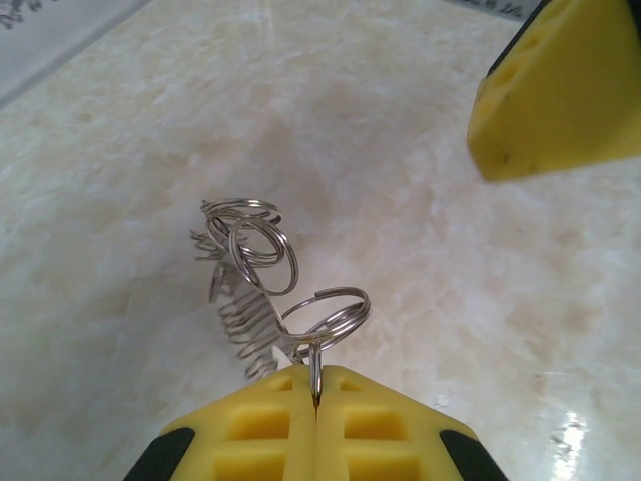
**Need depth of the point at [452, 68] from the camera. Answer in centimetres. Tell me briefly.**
From the lens, the point at [452, 68] is about 42.0 cm away.

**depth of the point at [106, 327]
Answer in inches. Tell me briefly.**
From the lens, the point at [106, 327] is about 11.2 in away.

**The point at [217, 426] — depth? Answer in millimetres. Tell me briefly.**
The point at [217, 426] is at a depth of 65 mm.

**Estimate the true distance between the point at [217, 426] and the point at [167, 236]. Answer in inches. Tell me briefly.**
Measured point to point, the point at [217, 426] and the point at [167, 236] are 10.9 in apart.

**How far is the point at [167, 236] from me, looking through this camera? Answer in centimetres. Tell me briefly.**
The camera is separated from the point at [167, 236] by 32.0 cm.

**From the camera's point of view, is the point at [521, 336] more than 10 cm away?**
Yes.

